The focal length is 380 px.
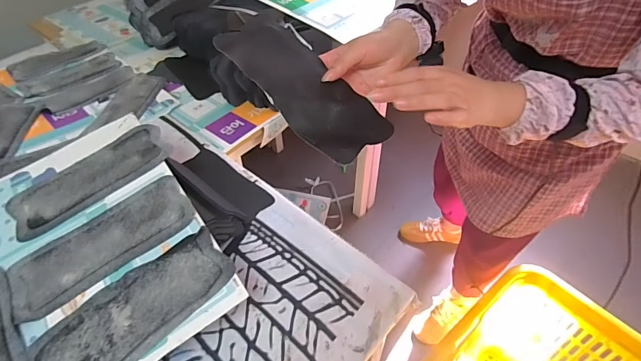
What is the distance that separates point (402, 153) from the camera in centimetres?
167.7

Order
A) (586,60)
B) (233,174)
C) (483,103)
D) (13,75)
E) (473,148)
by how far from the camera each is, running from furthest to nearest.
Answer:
(13,75)
(473,148)
(233,174)
(586,60)
(483,103)

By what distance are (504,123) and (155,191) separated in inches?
18.00

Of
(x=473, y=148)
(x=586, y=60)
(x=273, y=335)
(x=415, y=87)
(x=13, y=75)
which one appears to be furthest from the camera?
(x=13, y=75)

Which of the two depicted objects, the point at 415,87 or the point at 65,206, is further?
the point at 65,206

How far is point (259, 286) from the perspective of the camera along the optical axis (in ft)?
1.73

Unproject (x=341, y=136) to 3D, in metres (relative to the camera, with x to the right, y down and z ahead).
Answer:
(0.023, -0.050, 0.430)

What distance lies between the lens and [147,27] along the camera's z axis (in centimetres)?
100.7

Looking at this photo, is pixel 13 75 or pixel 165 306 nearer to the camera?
pixel 165 306

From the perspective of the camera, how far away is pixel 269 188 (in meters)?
0.65

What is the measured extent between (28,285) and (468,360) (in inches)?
46.86

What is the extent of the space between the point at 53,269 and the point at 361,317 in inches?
15.25

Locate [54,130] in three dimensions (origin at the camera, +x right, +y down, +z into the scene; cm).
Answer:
(-56.4, -10.5, 77.9)

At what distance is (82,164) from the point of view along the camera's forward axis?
567 mm

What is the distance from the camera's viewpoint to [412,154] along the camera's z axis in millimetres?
1664

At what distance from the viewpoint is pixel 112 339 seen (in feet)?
1.31

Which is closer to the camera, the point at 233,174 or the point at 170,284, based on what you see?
the point at 170,284

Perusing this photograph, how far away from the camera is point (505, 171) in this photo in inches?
31.74

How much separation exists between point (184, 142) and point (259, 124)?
6.06 inches

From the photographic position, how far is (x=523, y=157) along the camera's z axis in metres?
0.76

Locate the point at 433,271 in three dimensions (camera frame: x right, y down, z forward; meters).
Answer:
(0.426, 0.342, 1.477)

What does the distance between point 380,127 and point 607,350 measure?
0.91m

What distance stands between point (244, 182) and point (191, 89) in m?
0.37
